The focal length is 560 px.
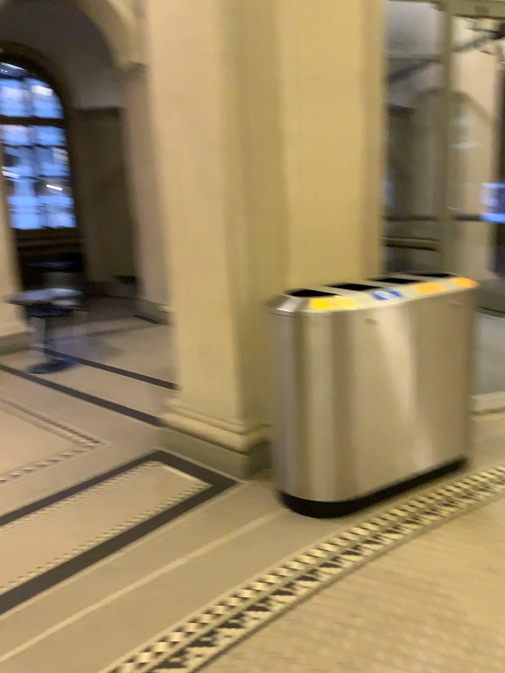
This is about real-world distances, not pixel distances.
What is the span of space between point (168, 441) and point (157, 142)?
67.2 inches

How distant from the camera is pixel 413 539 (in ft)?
7.70

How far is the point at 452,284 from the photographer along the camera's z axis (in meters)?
2.78

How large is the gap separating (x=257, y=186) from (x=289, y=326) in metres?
0.86

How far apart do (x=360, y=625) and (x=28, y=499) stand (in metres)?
1.75

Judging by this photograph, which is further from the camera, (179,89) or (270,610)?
(179,89)

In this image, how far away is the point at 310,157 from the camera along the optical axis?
2938mm

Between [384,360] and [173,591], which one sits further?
[384,360]

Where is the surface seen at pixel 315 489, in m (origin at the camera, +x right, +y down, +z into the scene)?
(0.29, 0.73, 2.54)

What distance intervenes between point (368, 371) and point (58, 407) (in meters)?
2.51

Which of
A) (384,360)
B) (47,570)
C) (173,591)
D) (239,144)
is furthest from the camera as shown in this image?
(239,144)

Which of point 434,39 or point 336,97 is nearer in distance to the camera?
point 336,97

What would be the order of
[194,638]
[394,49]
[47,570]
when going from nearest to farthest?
[194,638] → [47,570] → [394,49]

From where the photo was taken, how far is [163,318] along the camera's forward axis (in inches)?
128

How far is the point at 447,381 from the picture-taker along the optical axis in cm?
291

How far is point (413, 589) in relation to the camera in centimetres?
204

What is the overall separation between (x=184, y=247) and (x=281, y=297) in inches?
28.3

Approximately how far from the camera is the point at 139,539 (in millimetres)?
2438

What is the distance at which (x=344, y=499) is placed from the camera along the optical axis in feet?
8.56

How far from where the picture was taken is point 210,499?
2734mm

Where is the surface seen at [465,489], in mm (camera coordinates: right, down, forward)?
(1048, 783, 2732)

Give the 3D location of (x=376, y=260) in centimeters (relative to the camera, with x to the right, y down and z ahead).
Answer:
(80, -44, 356)

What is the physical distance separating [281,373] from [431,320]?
2.82ft
